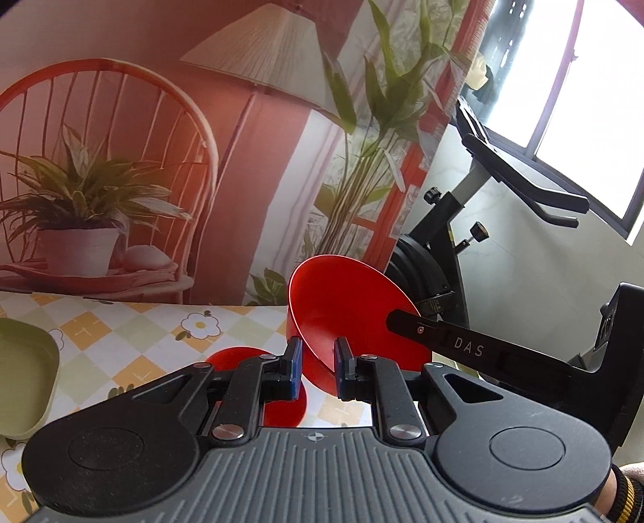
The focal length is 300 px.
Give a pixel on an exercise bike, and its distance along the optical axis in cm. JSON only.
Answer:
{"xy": [455, 250], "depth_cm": 79.3}

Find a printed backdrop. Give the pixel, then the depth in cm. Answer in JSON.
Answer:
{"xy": [161, 141], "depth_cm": 34.8}

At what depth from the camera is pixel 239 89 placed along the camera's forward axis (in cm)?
35.6

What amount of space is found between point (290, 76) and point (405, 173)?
39.0cm

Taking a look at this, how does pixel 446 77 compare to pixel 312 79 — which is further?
pixel 446 77

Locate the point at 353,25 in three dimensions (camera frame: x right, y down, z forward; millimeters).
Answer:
(61, -399, 364)

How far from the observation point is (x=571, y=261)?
74.3 centimetres

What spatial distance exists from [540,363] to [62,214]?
21.13 inches

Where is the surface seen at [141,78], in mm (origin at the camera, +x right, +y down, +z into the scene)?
(-215, -238, 266)

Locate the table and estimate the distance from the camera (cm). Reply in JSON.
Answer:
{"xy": [133, 334], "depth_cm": 34.3}

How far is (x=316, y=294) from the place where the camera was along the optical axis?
222 mm

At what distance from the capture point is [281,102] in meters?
0.41

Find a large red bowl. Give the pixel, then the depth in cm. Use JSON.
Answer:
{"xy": [346, 310], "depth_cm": 23.2}

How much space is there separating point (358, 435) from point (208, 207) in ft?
1.55

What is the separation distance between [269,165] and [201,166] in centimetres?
11.7

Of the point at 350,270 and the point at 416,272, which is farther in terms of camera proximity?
the point at 416,272

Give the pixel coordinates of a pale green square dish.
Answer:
(24, 378)

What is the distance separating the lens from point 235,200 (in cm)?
48.9

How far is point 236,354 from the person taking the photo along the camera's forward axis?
32.9 cm

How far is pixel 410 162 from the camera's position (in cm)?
65.7

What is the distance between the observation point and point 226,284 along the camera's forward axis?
59.4cm

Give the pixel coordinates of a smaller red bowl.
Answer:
(231,357)

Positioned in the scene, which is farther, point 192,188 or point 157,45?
point 192,188
